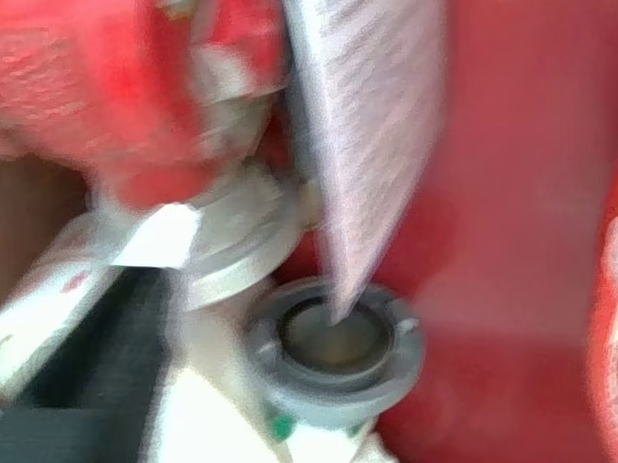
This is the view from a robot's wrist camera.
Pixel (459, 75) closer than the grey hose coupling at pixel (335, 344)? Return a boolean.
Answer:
True
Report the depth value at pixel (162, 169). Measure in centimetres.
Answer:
Somewhere near 23.2cm.
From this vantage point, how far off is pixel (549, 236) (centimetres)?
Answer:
Pixel (549, 236) sits about 31.6cm away.
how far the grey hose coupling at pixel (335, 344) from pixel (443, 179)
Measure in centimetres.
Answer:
Just about 11.8cm.
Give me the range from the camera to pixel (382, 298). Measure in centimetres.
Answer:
Close to 37.8cm.
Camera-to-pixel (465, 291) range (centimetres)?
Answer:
36.1cm.
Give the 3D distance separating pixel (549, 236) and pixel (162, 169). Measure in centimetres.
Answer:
About 20.7cm.
